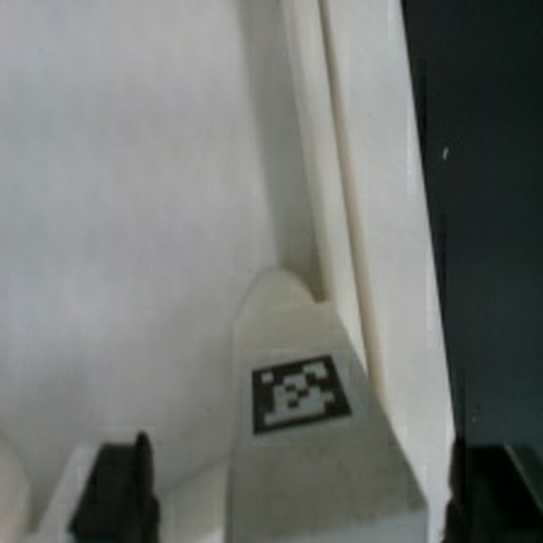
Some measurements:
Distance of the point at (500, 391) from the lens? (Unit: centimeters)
15.7cm.

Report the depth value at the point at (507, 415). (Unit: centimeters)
15.9cm.

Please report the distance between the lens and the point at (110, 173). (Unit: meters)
0.130m.

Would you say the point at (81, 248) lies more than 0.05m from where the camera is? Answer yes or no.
Yes.

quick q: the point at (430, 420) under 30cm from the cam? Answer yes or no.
Yes.

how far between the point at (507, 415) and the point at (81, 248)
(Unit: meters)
0.170m.

